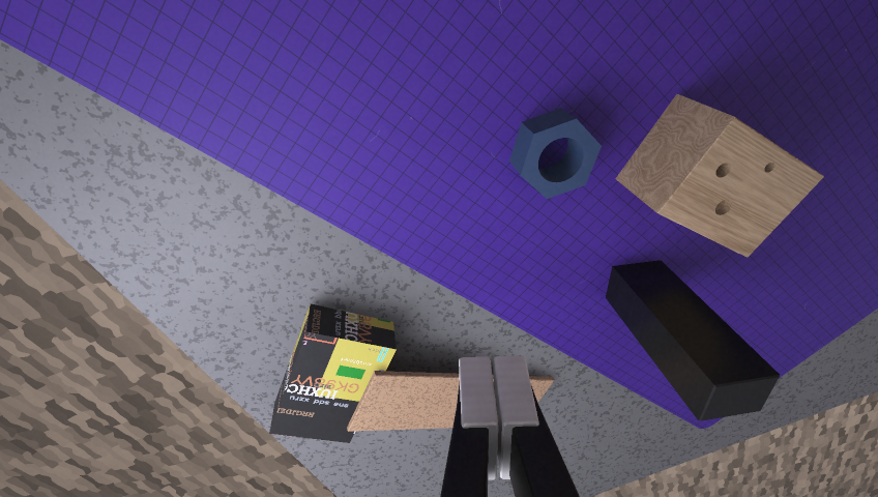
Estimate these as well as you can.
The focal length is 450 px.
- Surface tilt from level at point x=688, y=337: 90°
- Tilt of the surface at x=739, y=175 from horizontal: 0°
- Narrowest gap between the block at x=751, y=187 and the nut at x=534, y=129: 1.2 inches
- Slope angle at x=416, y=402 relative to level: 10°
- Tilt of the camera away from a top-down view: 33°
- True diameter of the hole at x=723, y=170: 0.3 inches
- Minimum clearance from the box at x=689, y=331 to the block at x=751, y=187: 1.3 inches
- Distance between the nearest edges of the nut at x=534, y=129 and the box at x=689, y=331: 3.2 inches
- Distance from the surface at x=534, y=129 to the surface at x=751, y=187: 4.6 inches
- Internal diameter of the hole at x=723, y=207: 0.4 inches
